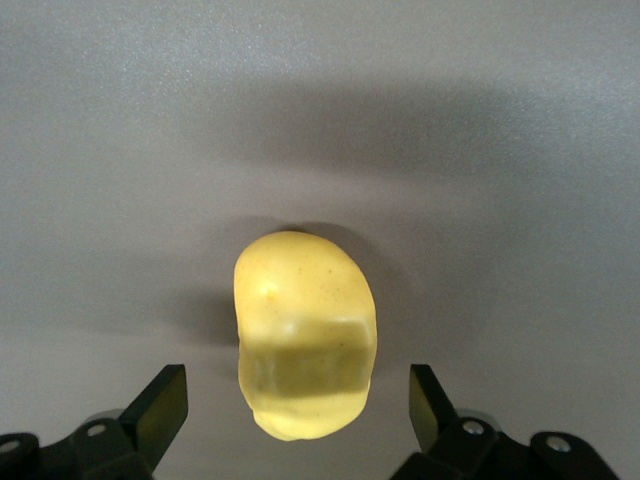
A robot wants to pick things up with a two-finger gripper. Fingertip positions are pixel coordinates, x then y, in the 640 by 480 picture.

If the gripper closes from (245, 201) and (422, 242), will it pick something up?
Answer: No

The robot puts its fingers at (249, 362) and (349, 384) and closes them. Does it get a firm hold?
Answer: No

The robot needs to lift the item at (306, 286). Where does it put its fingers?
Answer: [[218, 321], [398, 320]]

